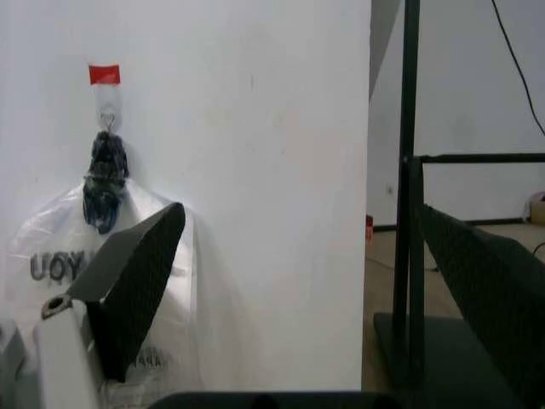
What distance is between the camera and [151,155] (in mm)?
519

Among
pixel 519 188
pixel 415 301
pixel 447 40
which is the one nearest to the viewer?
pixel 415 301

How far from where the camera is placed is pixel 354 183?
602mm

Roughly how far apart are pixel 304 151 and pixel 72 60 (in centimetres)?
44.4

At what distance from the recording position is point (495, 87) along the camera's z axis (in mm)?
2216

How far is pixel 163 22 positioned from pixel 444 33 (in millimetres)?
2288

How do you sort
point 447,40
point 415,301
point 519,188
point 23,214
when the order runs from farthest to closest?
point 519,188 → point 447,40 → point 415,301 → point 23,214

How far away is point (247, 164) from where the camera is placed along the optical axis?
0.554 meters

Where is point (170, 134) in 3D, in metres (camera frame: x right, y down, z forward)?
(-0.188, -0.104, 0.523)

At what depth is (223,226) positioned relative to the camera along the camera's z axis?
1.815 feet

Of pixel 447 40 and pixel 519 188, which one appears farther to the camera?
pixel 519 188

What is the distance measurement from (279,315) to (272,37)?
42.7 cm

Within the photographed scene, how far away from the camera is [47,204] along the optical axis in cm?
49.4

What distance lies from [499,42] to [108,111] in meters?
2.813

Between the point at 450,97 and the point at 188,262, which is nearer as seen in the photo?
the point at 188,262

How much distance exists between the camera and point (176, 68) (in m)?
0.516

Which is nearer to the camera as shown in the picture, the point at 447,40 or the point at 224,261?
the point at 224,261

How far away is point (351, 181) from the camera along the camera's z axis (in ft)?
1.969

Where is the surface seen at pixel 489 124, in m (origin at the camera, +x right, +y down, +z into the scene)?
(1.829, -0.516, 2.274)

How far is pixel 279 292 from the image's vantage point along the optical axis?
0.586 metres

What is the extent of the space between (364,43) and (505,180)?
280.5 centimetres

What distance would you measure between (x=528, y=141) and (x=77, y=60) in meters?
3.102

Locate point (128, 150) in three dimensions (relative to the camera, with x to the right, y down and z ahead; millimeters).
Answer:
(-263, -79, 510)
